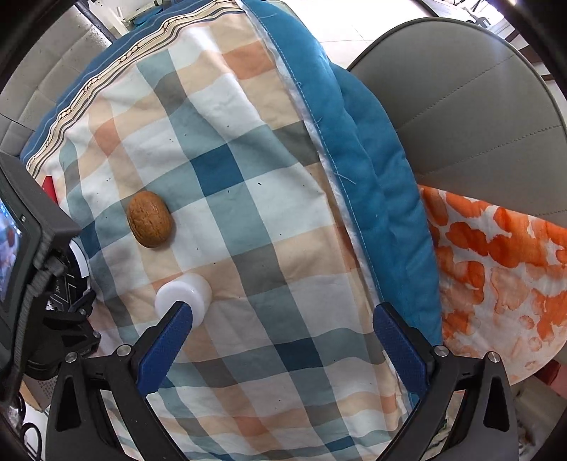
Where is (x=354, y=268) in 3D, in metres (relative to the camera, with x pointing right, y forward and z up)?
(0.047, 0.135, -0.017)

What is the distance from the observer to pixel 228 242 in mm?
140

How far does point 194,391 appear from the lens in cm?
15.5

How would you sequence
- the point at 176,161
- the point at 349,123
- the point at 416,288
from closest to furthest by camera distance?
the point at 349,123, the point at 176,161, the point at 416,288

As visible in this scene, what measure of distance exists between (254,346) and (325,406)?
0.093 metres

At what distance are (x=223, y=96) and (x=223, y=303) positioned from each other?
0.454ft

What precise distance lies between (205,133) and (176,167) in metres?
0.031

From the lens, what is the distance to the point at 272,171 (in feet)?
0.422

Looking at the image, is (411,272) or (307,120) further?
(411,272)

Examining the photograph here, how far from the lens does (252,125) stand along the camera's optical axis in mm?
117

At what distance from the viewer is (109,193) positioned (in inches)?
5.43

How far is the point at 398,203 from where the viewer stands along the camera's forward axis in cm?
15.1

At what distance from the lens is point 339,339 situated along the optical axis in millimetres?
145

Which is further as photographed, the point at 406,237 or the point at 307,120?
the point at 406,237

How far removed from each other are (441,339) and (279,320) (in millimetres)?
179

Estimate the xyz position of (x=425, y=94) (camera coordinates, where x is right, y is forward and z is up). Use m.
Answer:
(0.116, 0.118, 0.119)

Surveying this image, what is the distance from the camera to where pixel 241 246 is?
0.458 ft

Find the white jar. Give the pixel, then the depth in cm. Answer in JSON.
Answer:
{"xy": [186, 293], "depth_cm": 11.4}
